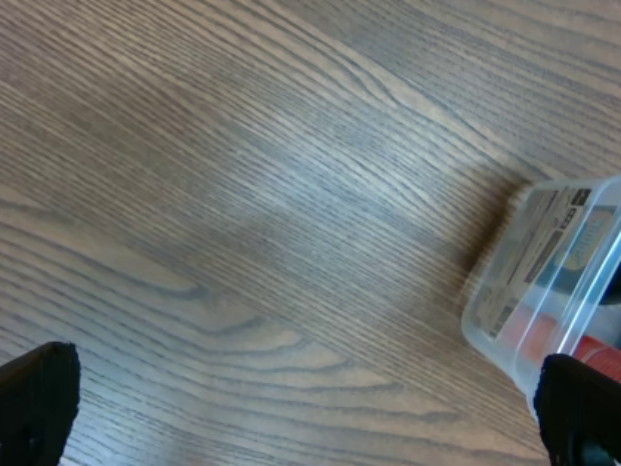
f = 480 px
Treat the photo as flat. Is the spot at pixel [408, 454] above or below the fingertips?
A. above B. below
B
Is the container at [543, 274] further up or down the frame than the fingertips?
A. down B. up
B
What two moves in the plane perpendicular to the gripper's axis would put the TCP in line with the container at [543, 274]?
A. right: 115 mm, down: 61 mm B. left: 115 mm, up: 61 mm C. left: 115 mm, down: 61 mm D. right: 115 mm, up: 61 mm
A
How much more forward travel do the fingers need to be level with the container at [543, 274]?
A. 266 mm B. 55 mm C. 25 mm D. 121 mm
D
